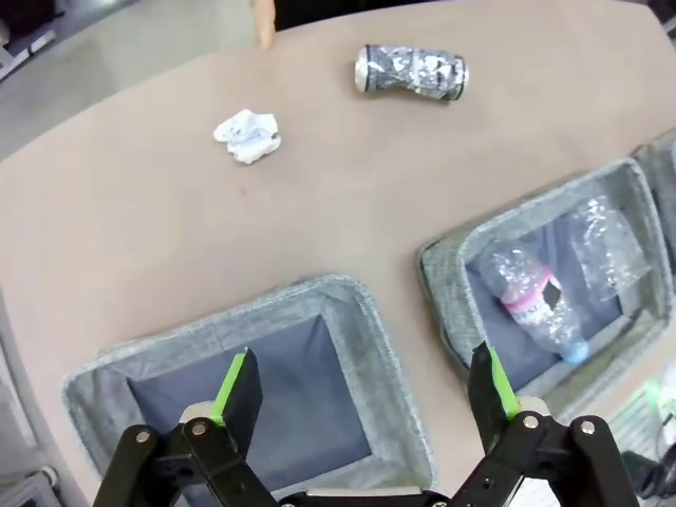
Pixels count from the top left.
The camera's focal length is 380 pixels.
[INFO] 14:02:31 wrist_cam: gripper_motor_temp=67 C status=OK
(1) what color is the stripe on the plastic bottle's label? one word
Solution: Pink
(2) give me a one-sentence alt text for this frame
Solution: A gripper hovers over a tan table with fabric bins and some litter to sort.
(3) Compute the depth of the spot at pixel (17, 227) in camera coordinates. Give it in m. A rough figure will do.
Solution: 0.33 m.
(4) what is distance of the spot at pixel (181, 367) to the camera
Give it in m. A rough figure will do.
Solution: 0.34 m.
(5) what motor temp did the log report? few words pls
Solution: 67 C
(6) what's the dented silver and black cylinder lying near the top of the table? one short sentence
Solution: It's a crushed drink can.
